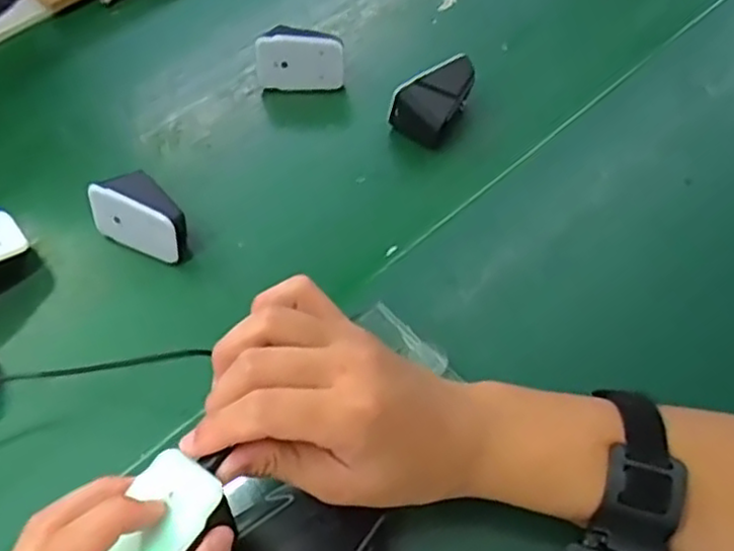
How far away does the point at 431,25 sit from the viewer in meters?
0.610

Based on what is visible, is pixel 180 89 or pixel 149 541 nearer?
pixel 149 541

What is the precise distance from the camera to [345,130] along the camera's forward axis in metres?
0.547

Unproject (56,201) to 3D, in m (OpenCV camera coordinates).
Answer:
(-0.231, -0.055, 0.521)

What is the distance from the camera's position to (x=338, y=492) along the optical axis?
0.324 meters

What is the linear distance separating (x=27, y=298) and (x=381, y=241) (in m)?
0.245

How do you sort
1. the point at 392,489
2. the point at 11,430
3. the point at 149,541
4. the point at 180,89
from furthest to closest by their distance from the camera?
1. the point at 180,89
2. the point at 11,430
3. the point at 392,489
4. the point at 149,541

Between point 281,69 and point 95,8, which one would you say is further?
point 95,8

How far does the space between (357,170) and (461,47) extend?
0.164 metres

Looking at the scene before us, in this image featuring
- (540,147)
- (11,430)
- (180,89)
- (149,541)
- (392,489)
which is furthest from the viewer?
(180,89)

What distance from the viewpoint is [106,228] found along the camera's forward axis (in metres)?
0.480

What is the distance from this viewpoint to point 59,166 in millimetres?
542

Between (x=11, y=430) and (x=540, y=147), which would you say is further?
(x=540, y=147)

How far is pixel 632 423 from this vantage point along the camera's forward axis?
1.153 ft

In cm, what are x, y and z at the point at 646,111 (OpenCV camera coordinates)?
(21.4, -12.5, 54.8)

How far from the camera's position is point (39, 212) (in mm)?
516

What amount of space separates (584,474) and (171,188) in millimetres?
346

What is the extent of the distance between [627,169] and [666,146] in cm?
3.1

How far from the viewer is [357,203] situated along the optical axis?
50.1 cm

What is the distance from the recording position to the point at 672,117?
1.743ft

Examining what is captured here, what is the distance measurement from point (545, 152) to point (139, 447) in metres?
0.346

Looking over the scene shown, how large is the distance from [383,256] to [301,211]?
0.224 feet

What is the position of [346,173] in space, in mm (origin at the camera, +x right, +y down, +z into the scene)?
(-15, -74, 517)
